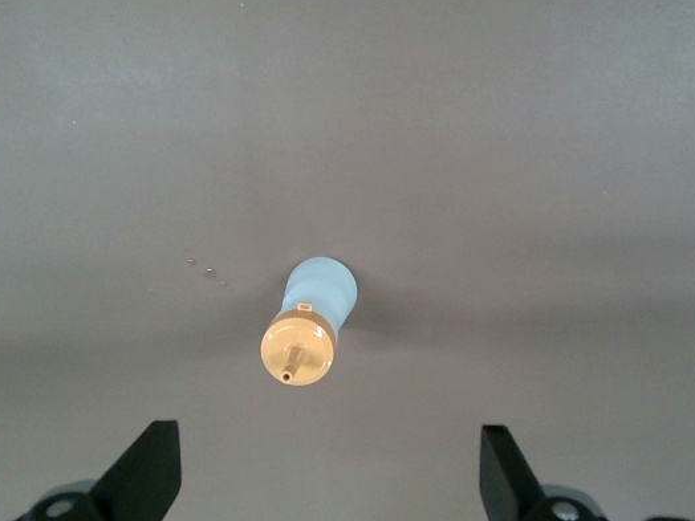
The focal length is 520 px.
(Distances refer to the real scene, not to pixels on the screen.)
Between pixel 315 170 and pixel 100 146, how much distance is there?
212 millimetres

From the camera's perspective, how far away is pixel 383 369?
54.0 cm

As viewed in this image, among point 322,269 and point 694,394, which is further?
point 694,394

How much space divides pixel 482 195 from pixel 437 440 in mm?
268

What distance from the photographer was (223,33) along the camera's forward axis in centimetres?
47.4

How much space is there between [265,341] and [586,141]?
347mm

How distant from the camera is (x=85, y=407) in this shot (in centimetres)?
57.4

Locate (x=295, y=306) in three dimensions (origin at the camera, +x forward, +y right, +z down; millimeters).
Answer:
(407, -41, 36)

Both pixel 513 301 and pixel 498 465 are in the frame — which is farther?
pixel 513 301

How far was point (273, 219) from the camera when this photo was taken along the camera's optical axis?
1.677 ft

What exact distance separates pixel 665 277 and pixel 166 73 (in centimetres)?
52.5

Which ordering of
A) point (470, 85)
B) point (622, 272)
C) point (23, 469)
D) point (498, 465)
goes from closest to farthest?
point (498, 465) < point (470, 85) < point (622, 272) < point (23, 469)

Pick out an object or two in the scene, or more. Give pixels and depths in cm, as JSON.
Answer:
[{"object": "bottle", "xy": [313, 325], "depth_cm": 36.6}]

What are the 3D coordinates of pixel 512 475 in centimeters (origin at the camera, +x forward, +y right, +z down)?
(11.9, 3.9, 5.0)

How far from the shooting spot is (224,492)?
587 mm

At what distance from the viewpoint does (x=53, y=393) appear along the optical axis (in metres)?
0.572

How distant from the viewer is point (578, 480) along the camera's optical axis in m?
0.554

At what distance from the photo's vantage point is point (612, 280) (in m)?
0.502
